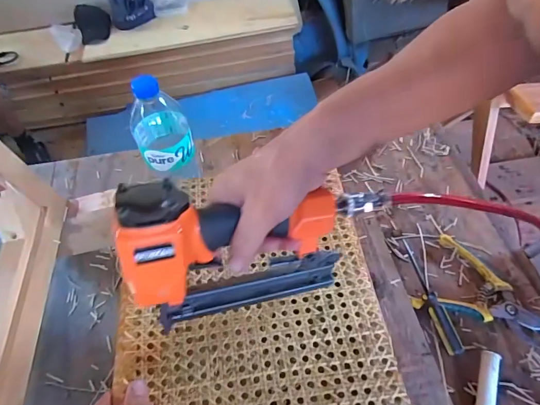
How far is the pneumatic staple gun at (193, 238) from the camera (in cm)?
35.8
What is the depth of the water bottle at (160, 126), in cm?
51.1
